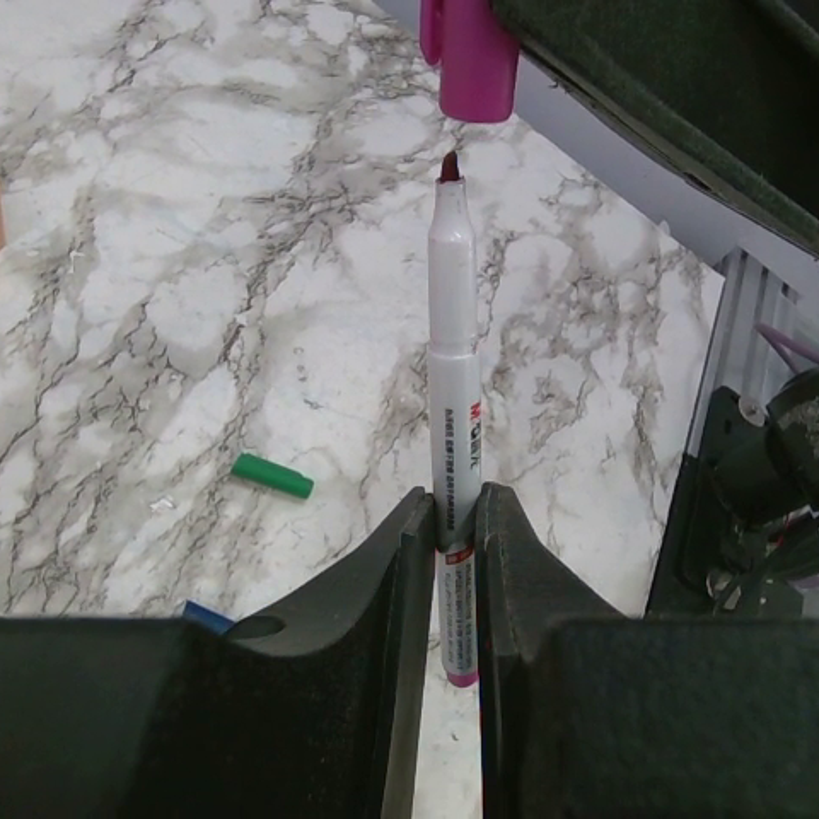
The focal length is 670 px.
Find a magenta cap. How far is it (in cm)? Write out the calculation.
Position in the image: (471, 62)
Endpoints: (427, 62), (517, 62)
Span in pixels = 517 - 427 = 90 px
Physical span ≈ 1.3 cm
Distance = focal length × physical span / span in pixels = 670 × 1.3 / 90 = 9.7 cm
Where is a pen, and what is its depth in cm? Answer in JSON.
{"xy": [454, 325], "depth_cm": 11.3}
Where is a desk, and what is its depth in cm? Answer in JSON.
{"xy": [142, 273], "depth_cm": 37.4}
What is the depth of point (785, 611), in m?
0.489
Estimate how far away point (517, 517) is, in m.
0.123
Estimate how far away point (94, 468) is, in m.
0.315
